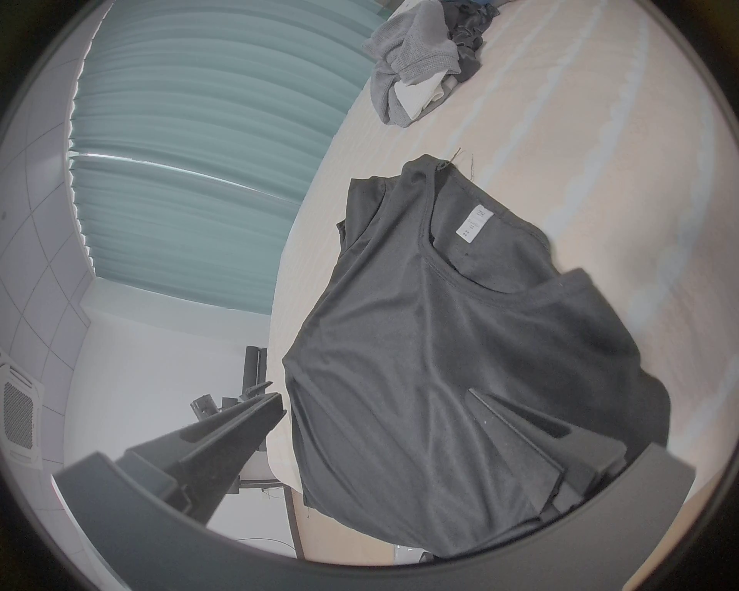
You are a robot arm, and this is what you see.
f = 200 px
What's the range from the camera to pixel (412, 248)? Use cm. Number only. 20.3
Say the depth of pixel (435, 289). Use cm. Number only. 17.2
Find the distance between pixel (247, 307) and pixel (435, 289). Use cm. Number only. 268.2
